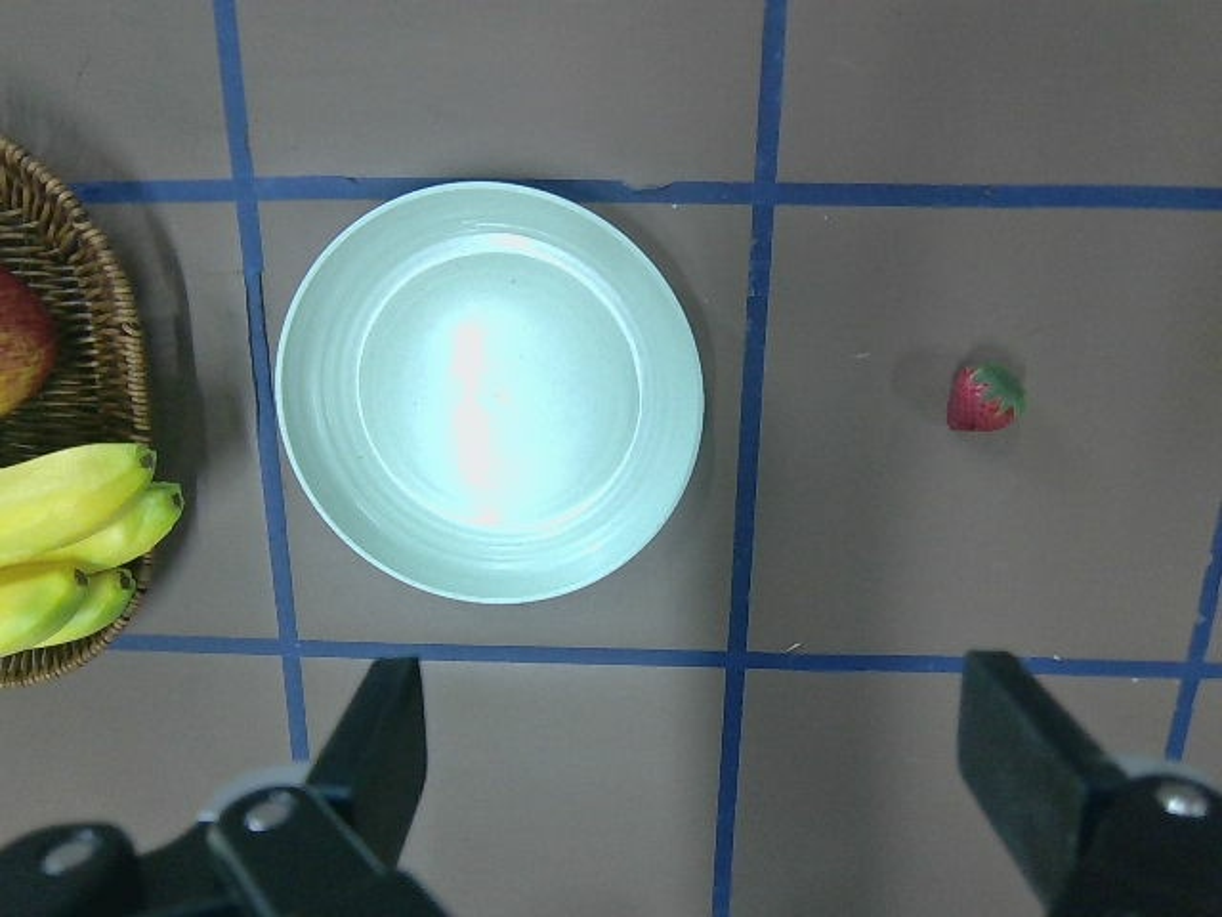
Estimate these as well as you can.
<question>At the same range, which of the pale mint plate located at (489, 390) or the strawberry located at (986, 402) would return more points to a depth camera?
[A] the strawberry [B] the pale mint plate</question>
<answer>[B] the pale mint plate</answer>
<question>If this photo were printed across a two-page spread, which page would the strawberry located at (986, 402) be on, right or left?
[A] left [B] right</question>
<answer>[B] right</answer>
